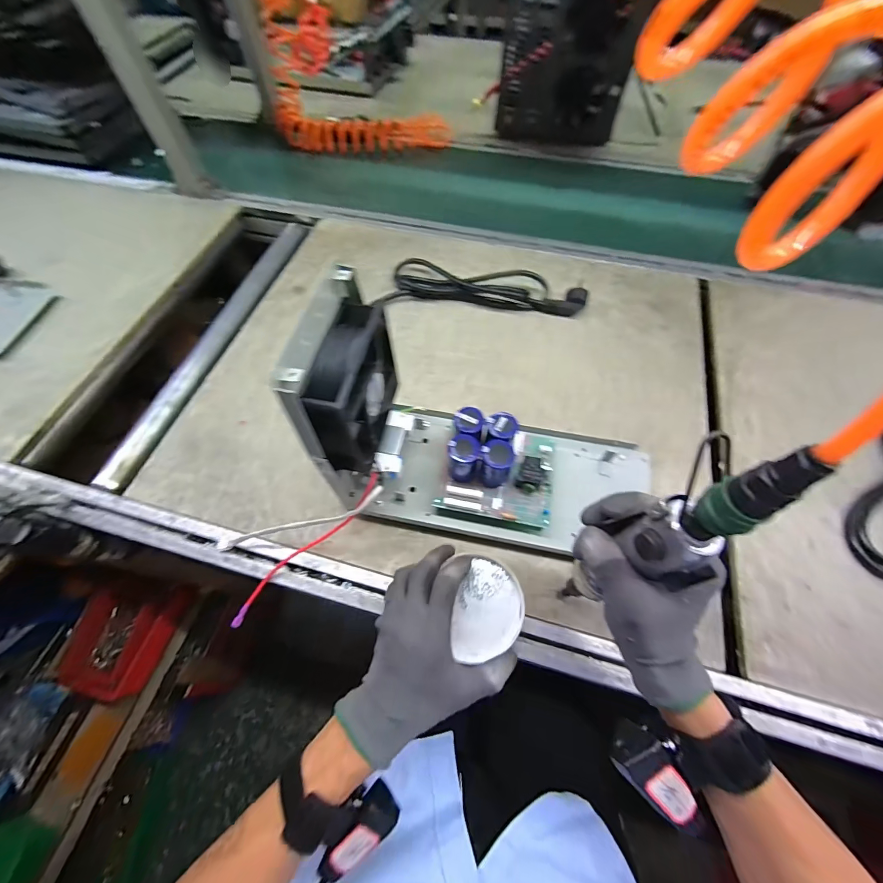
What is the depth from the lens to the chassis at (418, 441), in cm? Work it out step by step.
Edge pixels: (322, 283), (650, 489)
Physical span across the view ≈ 37.8 cm
Apparent span = √((650 − 322)² + (489 − 283)²) = 387 px
Focal length ≈ 380 px
Depth = focal length × physical span ÷ apparent span = 380 × 37.8 ÷ 387 = 37.1 cm
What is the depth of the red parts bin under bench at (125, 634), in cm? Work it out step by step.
Edge pixels: (153, 581), (86, 698)
Physical span across the view ≈ 25.7 cm
Apparent span = √((153 − 86)² + (698 − 581)²) = 135 px
Depth = focal length × physical span ÷ apparent span = 380 × 25.7 ÷ 135 = 72.3 cm
